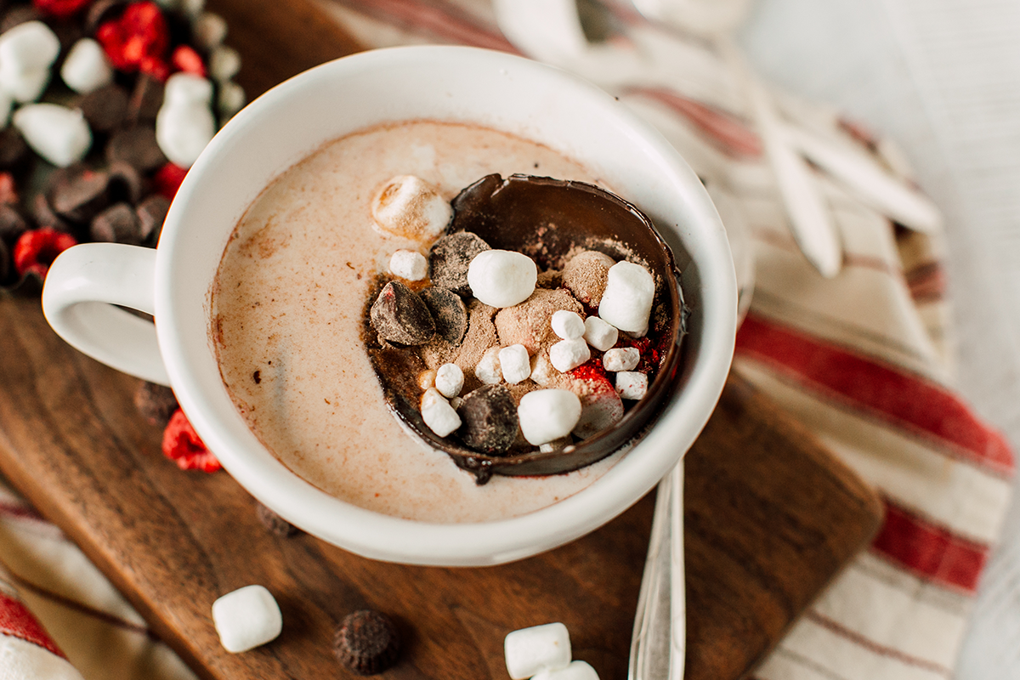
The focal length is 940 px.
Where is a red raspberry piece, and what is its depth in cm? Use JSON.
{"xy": [40, 250], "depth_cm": 22.8}
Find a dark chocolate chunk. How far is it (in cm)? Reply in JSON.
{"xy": [489, 420], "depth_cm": 16.7}
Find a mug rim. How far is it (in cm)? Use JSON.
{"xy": [416, 531], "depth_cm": 16.0}
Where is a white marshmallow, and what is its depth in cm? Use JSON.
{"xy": [410, 209], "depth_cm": 18.3}
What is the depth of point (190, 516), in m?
0.214
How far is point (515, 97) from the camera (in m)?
0.195
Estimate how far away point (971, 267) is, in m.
0.335
